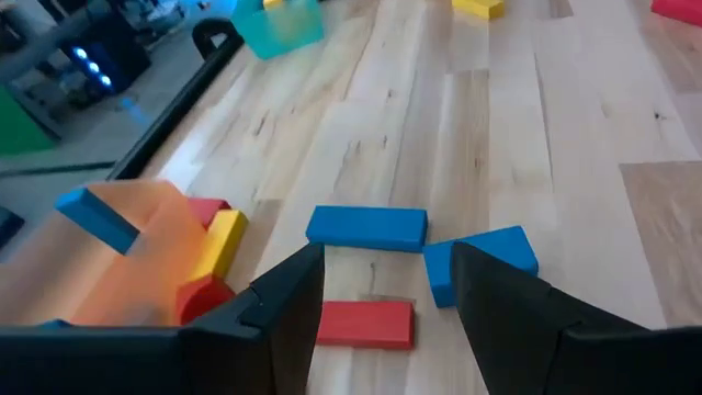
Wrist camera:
1. If the blue block seen at (376, 228) were spun around to face directly away from the yellow block seen at (225, 232), which side of the picture would it be facing, right or left?
Right
2. Along the image's horizontal, which way should someone push the yellow block seen at (225, 232) to move it toward the red block seen at (359, 324), right or left?
Right
